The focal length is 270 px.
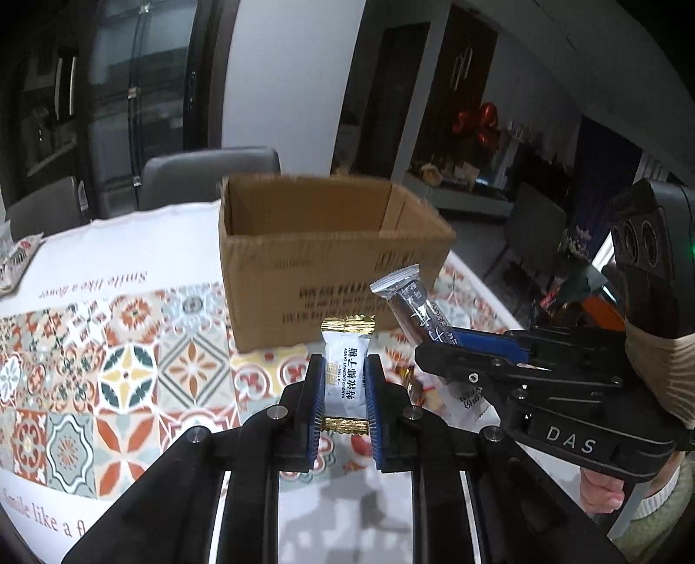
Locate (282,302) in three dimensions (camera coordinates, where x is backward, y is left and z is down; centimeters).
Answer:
(-24.6, 5.8, 0.7)

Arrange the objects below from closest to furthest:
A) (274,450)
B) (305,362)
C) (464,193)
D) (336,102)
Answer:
1. (274,450)
2. (305,362)
3. (336,102)
4. (464,193)

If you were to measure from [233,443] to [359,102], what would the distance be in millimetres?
3872

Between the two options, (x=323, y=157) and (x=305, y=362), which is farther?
(x=323, y=157)

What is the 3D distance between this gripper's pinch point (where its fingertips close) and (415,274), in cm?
7.2

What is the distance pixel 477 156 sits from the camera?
2.343 meters

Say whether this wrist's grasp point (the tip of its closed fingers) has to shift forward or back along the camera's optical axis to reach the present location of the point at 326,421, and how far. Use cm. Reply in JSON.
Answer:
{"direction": "back", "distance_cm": 1.9}

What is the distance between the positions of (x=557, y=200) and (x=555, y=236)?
2.607 metres

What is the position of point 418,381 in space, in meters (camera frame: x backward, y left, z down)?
(-0.283, -0.084, 0.098)

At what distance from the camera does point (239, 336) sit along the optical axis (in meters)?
0.261

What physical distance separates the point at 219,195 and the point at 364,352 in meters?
0.612

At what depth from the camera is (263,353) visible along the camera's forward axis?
0.960 feet

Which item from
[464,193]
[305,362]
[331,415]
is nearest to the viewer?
[331,415]

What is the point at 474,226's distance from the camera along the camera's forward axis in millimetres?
2671

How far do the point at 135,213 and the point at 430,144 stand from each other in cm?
255.2

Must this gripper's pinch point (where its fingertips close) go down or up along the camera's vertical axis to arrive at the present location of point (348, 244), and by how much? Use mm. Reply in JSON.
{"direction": "up", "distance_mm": 77}

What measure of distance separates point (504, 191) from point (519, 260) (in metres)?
1.515

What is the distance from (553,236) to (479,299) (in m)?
1.058

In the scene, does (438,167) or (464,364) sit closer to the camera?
(464,364)

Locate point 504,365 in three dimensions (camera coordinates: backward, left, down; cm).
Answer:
(-10.8, -7.7, 3.4)

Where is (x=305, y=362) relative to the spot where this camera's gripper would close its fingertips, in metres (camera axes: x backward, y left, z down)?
(-0.165, 0.044, 0.041)

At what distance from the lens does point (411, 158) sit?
7.595 ft

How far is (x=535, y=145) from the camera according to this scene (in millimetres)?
2484

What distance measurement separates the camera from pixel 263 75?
2.876 ft

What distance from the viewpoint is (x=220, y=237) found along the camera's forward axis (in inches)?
7.36

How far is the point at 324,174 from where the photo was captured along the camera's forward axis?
54.43 inches

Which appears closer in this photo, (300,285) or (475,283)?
(300,285)
